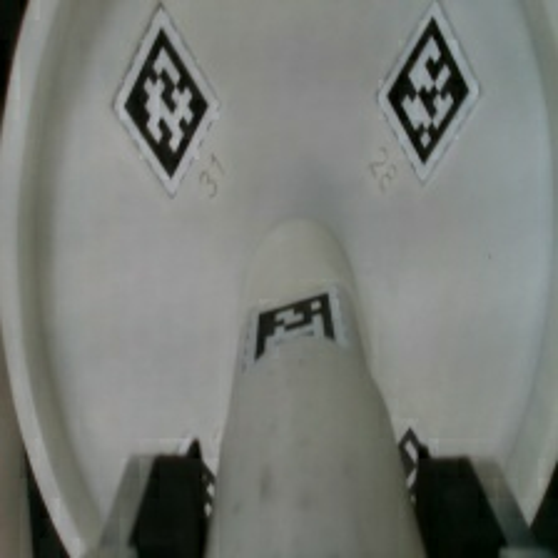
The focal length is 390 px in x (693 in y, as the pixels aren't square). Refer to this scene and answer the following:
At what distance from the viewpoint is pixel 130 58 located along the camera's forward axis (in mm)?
129

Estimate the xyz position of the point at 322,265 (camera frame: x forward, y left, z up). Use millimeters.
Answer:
(133, -13, 2)

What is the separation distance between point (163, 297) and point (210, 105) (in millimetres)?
44

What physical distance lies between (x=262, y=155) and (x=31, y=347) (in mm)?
90

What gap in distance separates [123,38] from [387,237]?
0.322ft

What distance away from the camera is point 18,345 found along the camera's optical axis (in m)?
0.14

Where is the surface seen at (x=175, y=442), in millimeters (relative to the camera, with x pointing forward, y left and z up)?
(157, 43, -38)

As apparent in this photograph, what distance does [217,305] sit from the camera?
5.79 inches

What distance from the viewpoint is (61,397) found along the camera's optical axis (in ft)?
0.49

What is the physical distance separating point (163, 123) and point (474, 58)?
10.6 cm

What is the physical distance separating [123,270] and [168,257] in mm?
16

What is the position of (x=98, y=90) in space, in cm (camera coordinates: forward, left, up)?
(13.1, 6.1, 3.4)

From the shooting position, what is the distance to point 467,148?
139 millimetres

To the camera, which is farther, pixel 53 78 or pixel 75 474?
pixel 75 474

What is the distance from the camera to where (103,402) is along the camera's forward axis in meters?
0.15

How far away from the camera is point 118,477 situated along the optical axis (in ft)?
0.52

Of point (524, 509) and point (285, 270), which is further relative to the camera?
point (524, 509)

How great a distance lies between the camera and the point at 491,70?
0.13 metres

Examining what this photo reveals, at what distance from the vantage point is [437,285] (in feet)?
0.49

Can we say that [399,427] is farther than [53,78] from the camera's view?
Yes

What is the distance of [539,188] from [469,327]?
0.120ft
